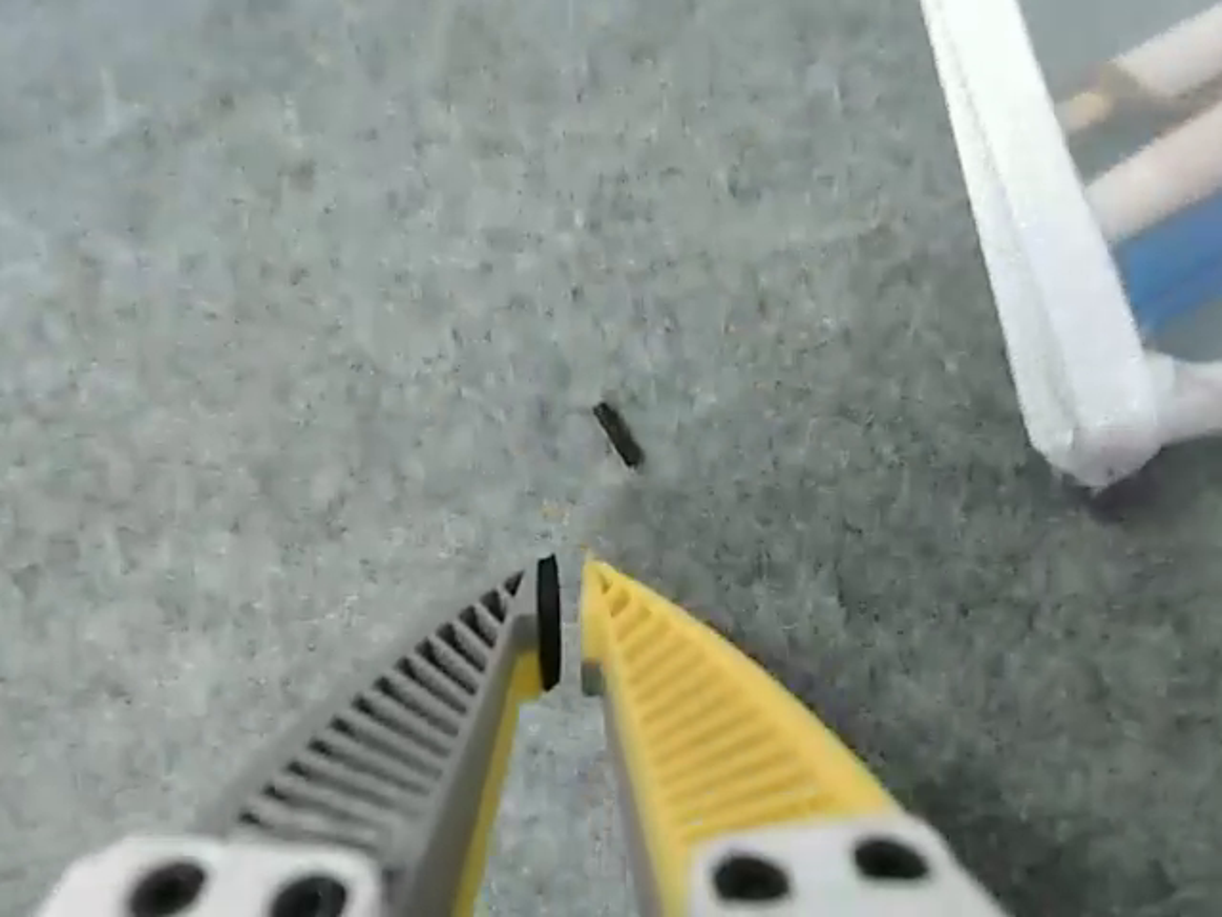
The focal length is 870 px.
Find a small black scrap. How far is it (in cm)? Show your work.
Location: (615, 432)
Edge pixels: (599, 402), (639, 467)
Apparent span = sqrt((639 - 599)^2 + (467 - 402)^2) = 76 px
True span ≈ 1.3 cm
Distance = focal length * true span / apparent span = 870 * 1.3 / 76 = 14.9 cm
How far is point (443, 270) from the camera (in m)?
0.160
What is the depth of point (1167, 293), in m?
0.139
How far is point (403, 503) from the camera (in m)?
0.156
